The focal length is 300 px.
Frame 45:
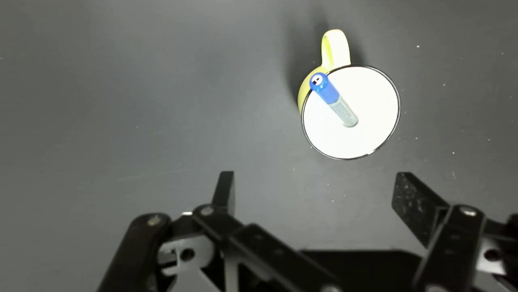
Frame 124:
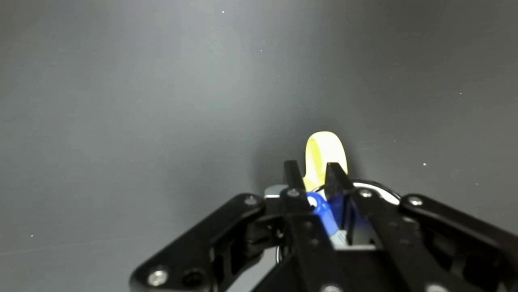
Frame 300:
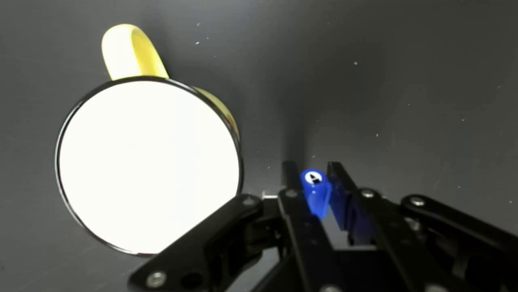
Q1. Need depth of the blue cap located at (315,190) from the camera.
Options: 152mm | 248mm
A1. 152mm

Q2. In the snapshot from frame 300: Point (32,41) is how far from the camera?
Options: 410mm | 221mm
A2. 221mm

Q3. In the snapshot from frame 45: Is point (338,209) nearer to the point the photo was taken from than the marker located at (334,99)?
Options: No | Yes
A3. No

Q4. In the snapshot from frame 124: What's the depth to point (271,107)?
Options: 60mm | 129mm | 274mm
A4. 274mm

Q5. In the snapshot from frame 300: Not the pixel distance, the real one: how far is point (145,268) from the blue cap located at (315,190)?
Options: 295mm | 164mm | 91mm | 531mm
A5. 91mm

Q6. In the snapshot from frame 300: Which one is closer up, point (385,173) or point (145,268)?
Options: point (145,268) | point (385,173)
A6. point (145,268)

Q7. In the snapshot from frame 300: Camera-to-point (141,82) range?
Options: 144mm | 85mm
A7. 144mm

